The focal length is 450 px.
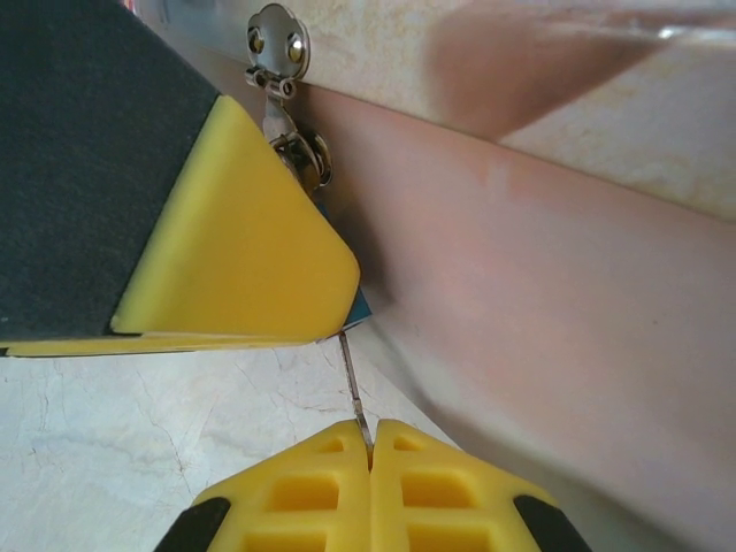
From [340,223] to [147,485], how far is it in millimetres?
196

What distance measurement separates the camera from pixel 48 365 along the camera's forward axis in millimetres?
309

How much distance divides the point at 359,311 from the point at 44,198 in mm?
54

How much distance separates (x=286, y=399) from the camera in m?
0.217

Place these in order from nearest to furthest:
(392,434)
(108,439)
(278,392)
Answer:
(392,434) < (278,392) < (108,439)

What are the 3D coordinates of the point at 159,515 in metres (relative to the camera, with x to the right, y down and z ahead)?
(-0.095, 0.111, 0.209)

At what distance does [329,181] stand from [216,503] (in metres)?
0.061

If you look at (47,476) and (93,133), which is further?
(47,476)

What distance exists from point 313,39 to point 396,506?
7.2 centimetres

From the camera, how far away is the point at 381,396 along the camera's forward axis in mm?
198

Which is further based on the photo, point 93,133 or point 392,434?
point 392,434

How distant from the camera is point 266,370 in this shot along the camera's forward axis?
9.10 inches

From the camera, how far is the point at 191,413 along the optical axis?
235 mm

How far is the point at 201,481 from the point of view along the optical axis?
21.0cm

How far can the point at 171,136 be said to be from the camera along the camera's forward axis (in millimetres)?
58

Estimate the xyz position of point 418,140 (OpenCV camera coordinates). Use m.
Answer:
(0.008, -0.021, 0.069)

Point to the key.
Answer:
(354, 385)

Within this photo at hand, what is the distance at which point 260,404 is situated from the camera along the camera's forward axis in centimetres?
22.1
